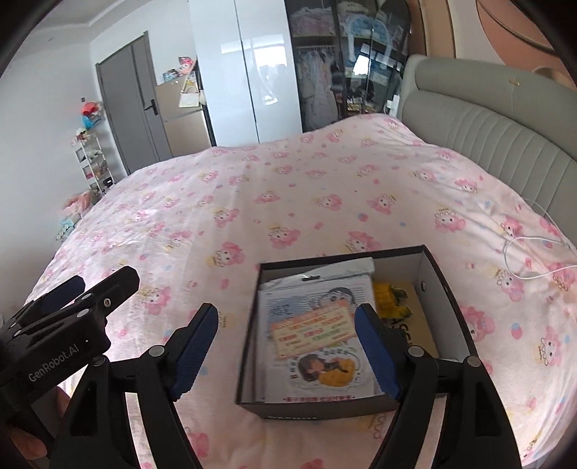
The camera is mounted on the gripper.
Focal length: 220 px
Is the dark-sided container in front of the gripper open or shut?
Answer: Open at the top
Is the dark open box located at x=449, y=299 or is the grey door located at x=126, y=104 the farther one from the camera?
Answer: the grey door
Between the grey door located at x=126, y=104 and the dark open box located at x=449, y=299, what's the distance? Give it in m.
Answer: approximately 3.218 m
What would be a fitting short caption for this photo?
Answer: Gripper over a box of packets
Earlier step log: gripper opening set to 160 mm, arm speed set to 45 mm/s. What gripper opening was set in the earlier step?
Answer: The gripper opening was set to 160 mm.
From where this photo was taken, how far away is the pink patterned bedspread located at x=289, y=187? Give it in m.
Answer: approximately 0.763 m
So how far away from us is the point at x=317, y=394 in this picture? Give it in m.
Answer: approximately 0.229 m
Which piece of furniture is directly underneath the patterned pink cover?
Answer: Bed
